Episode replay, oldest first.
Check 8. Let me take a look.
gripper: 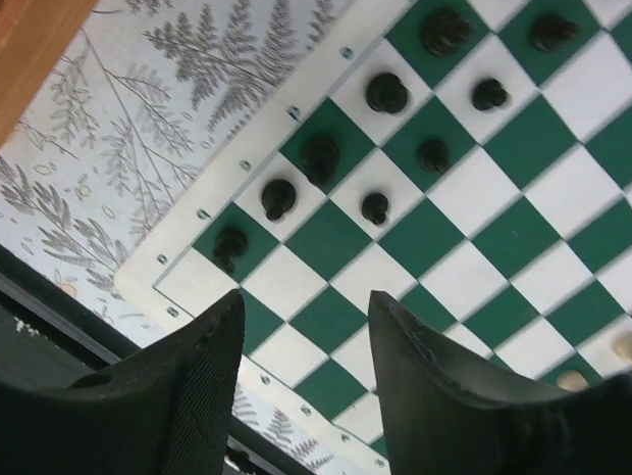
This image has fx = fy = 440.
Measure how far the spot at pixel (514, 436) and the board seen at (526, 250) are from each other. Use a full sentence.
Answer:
The 3D distance between the spot at pixel (514, 436) and the board seen at (526, 250) comes to 0.226 m.
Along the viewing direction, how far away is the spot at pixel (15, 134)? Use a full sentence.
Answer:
The distance from the camera to the spot at pixel (15, 134) is 0.225 m.
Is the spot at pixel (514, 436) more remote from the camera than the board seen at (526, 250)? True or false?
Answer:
false
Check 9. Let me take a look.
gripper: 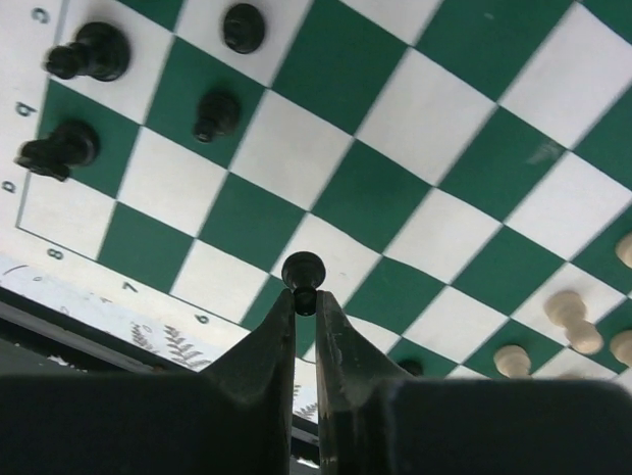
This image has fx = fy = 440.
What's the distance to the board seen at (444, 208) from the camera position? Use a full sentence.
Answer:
Along the camera's viewing axis, the board seen at (444, 208) is 0.183 m out.
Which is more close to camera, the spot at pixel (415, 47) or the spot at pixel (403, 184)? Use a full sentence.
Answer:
Between the spot at pixel (415, 47) and the spot at pixel (403, 184), the one that comes first in depth is the spot at pixel (415, 47).
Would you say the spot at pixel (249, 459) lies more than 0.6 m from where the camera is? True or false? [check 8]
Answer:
false
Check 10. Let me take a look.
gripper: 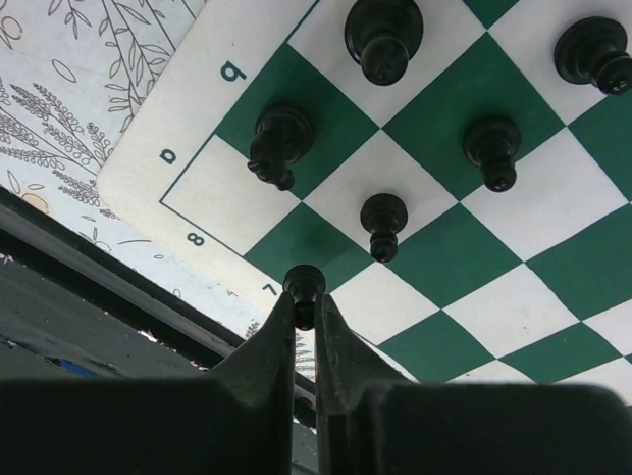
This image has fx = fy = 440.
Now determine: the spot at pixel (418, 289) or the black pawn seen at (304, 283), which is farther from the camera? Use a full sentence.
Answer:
Of the spot at pixel (418, 289) and the black pawn seen at (304, 283), the one with the larger depth is the spot at pixel (418, 289).
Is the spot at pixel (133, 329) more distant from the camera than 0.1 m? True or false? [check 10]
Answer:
true
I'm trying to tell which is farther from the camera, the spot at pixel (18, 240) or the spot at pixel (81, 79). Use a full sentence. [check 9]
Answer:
Out of the spot at pixel (18, 240) and the spot at pixel (81, 79), the one further from the camera is the spot at pixel (18, 240).
